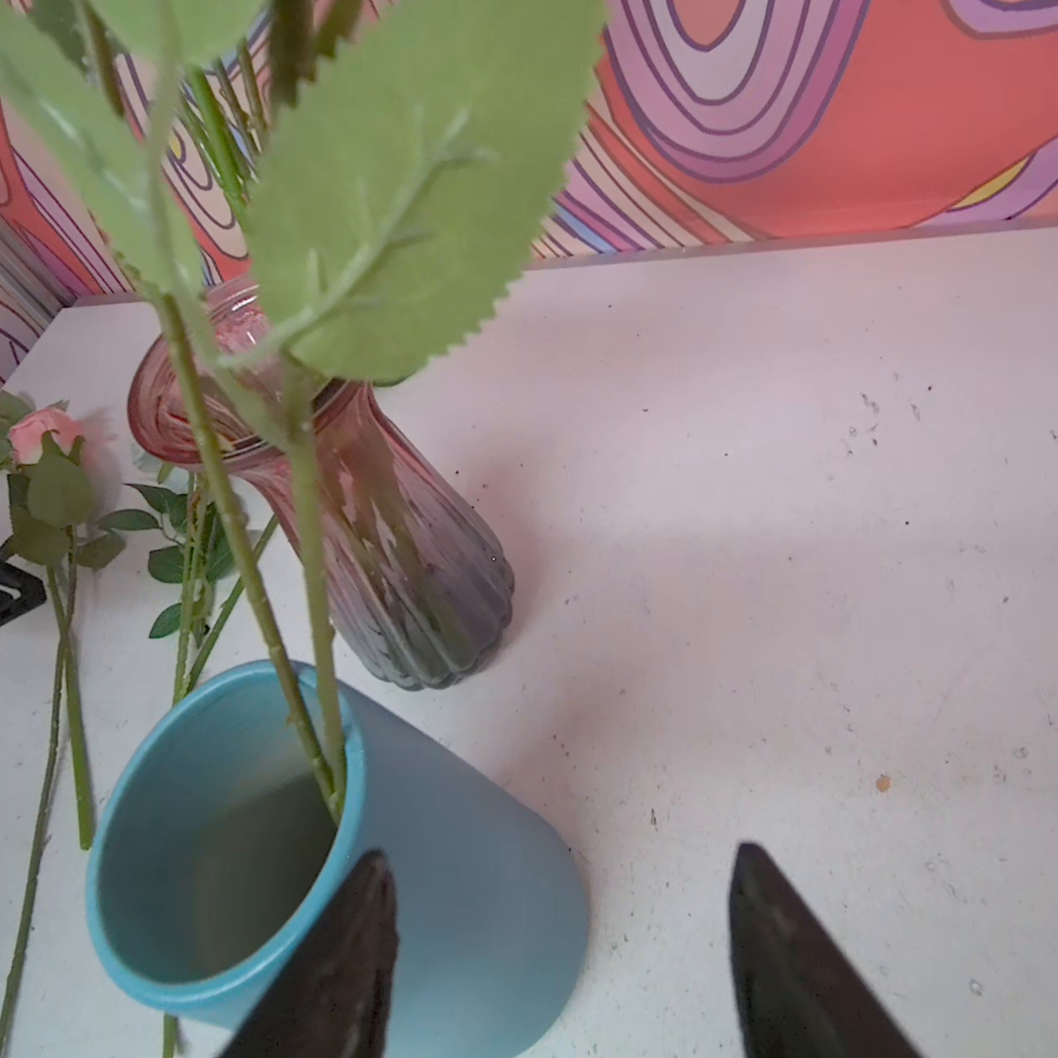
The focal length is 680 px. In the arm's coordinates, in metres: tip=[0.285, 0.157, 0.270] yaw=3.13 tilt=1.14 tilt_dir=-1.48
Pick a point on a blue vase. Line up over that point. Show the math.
Blue vase: pixel (220, 862)
Where the gripper would land: (677, 1009)
Gap right in the picture ≈ -0.116 m
Gap up in the picture ≈ 0.024 m
Picture right, in the arm's axes = (cos(yaw), sin(yaw)) = (cos(3.13), sin(3.13)) = (-1.000, 0.012)
Picture up, in the arm's axes = (-sin(yaw), cos(yaw)) = (-0.012, -1.000)
Move = gap right * picture right + gap up * picture up = -0.116 * (-1.000, 0.012) + 0.024 * (-0.012, -1.000) = (0.116, -0.025) m
New position = tip + move = (0.285, 0.157) + (0.116, -0.025) = (0.401, 0.132) m
Length of the move = sqrt(0.116^2 + (-0.025)^2) = 0.119 m
Lined up already (within 0.02 m)? 0.119 >= 0.02, so no
